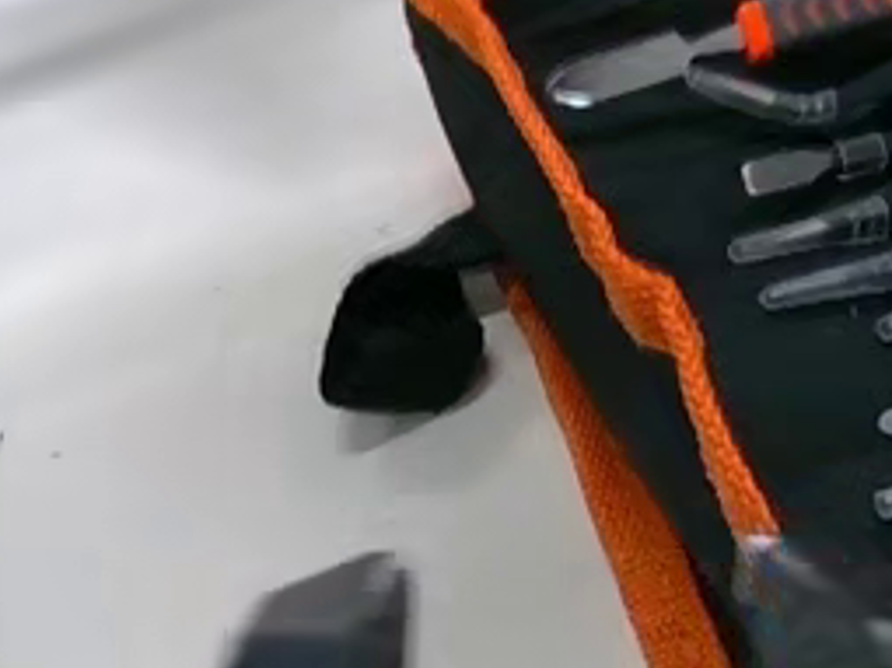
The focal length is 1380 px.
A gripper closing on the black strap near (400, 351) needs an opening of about 0.021 metres.
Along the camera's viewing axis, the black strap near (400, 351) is 0.202 metres out.
